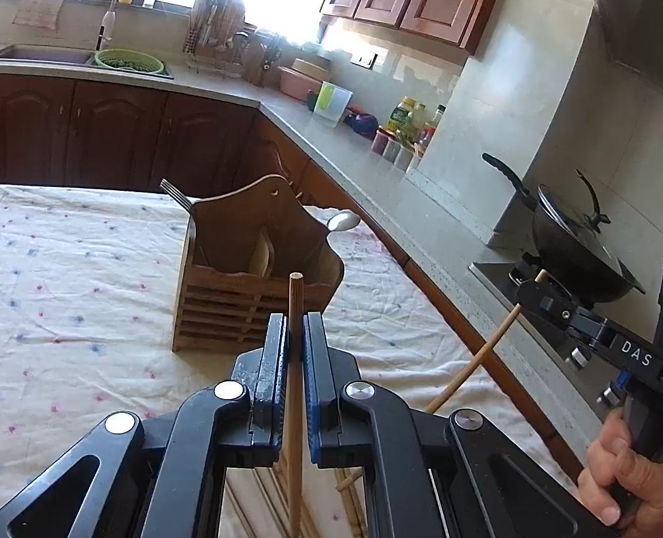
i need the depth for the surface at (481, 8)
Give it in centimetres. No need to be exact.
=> Estimated at 75 centimetres.
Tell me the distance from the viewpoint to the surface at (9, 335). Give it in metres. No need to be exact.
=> The camera is 0.23 metres from the surface at (9, 335).
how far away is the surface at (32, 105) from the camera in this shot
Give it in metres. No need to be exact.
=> I'd estimate 0.78 metres.
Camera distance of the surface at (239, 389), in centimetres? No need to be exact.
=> The surface at (239, 389) sits about 7 centimetres away.
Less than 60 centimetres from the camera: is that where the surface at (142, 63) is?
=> no
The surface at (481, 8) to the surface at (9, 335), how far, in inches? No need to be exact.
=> roughly 49 inches
